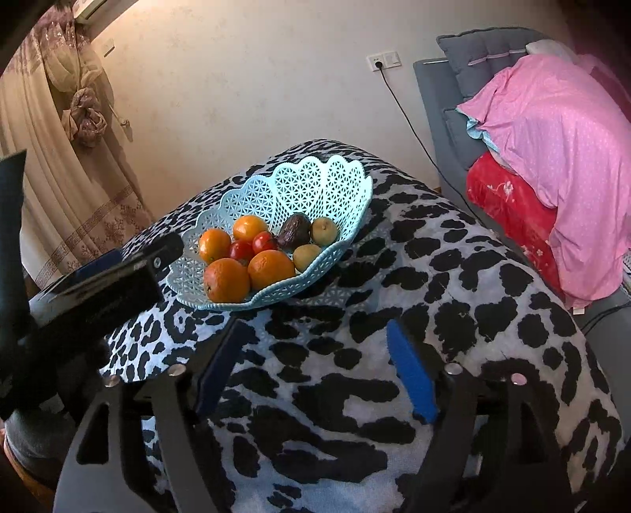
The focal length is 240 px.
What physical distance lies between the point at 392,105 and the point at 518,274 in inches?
49.65

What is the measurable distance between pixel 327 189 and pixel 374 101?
110.2 cm

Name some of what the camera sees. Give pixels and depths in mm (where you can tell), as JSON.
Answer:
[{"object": "tied-back curtain", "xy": [83, 118]}, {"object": "basket", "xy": [335, 177], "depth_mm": 261}, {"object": "leopard-print cloth", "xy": [454, 276], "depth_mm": 157}]

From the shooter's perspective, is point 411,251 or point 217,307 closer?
point 217,307

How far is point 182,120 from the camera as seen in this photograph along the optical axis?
0.96 metres

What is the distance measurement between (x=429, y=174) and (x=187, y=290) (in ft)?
4.80

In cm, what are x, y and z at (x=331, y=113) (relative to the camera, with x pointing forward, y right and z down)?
(106.0, 9.3, -72.7)

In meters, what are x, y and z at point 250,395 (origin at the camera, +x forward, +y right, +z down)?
(0.146, -0.043, 0.095)

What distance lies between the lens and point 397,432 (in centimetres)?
9.5

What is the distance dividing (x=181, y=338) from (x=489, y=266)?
0.933 ft

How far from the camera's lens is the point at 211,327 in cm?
21.0

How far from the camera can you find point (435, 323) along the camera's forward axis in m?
0.14

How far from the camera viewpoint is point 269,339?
17.7 cm

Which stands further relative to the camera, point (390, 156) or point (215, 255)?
point (390, 156)

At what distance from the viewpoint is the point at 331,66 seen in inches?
36.14

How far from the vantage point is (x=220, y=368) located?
79 mm

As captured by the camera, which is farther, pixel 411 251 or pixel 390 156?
pixel 390 156

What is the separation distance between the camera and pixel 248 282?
0.621 ft
